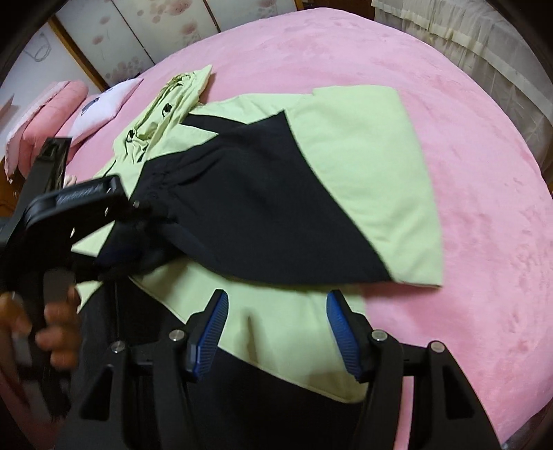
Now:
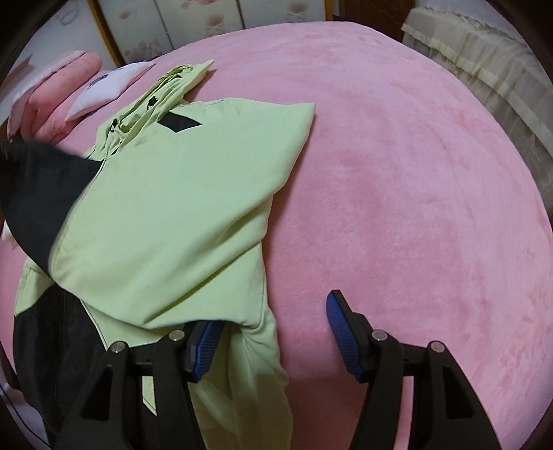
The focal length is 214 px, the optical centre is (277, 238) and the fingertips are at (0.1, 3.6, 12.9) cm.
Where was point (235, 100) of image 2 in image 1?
[250, 96]
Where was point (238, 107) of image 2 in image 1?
[256, 101]
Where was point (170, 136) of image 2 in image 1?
[199, 133]
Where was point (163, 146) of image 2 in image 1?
[197, 142]
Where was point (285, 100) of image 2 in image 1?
[296, 90]
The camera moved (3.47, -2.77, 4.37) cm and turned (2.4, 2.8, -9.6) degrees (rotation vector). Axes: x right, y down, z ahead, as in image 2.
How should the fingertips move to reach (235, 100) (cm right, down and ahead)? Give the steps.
Same point in image 1: (250, 96)
Lens distortion: too large to triangulate
Estimated depth: about 22.7 cm
Right of the camera: about -5.3 cm
Down from the camera: about -17.5 cm
From the fingertips = (right, down, depth) - fingertips = (-5.3, -17.5, 22.7) - (0.1, 3.6, 12.9) = (-5.4, -21.1, 9.8) cm
Would the fingertips close on that exact spot? no
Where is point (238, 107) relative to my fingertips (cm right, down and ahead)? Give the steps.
Same point in image 1: (256, 101)
Lens distortion: too large to triangulate
Estimated depth: about 21.6 cm
Right of the camera: about -4.6 cm
Down from the camera: about -15.5 cm
From the fingertips = (right, down, depth) - fingertips = (-4.6, -15.5, 21.6) - (0.1, 3.6, 12.9) = (-4.7, -19.1, 8.7) cm
Would the fingertips close on that exact spot? no
